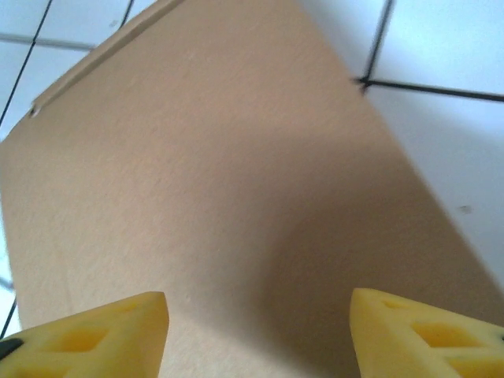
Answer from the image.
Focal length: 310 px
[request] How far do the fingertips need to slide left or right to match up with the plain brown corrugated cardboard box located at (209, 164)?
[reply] Maybe 0.8 inches to the left.
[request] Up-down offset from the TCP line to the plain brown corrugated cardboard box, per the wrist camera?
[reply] About 0.8 inches up.
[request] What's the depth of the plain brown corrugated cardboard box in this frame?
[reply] The camera is 5.5 inches from the plain brown corrugated cardboard box.
